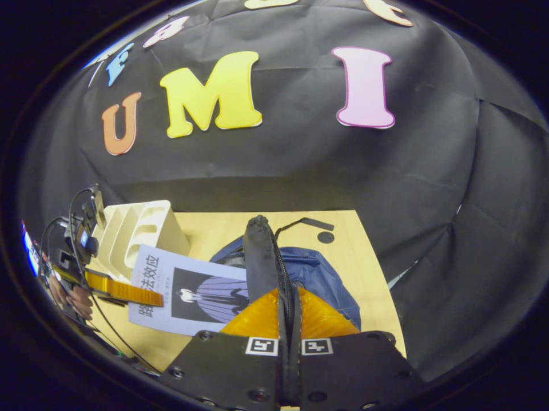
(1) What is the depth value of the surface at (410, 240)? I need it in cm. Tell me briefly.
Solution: Somewhere near 65.8 cm.
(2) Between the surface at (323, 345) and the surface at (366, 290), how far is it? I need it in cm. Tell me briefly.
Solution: Just about 45.8 cm.
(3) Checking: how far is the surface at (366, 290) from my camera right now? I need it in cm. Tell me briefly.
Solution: I'd say 41.0 cm.
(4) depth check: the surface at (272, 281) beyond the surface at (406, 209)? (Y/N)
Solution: N
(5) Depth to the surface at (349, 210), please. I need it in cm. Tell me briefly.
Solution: 71.1 cm from the camera.
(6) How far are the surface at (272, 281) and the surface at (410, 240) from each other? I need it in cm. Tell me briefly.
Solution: ~79.5 cm
